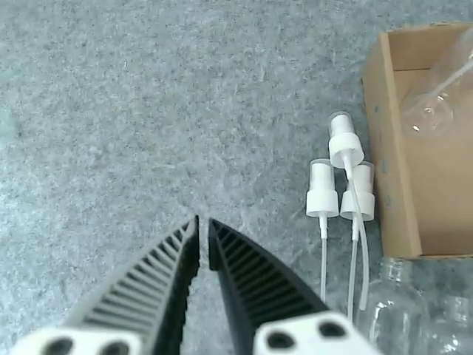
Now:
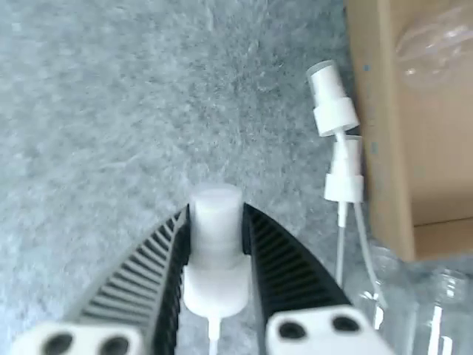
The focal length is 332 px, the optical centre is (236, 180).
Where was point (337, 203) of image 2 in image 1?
[351, 223]
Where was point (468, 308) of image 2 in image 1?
out of view
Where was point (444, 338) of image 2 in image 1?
out of view
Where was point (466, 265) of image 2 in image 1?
out of view
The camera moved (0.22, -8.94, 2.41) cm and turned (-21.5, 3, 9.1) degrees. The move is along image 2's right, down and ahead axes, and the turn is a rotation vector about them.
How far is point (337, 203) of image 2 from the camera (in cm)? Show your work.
Same point in image 1: (351, 223)
Lens distortion: small
Corrected for the turn = (351, 223) rotated by (21.5, -3, -9.1) degrees = (330, 79)
Shift in y = 79 - 203 = -124 px
Pixels from centre = 79 - 180 = -101 px
Depth = (focal length · move down - pixels from centre · move ahead) / shift = (332 · (-8.94) - (-101) · 2.41) / (-124) = (-2968.08 - (-243.41)) / (-124) = -2724.67 / (-124) = 22.0 cm
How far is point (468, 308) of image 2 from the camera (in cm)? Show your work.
Same point in image 1: out of view, so can't triangulate
Estimated depth ≈ 22.7 cm
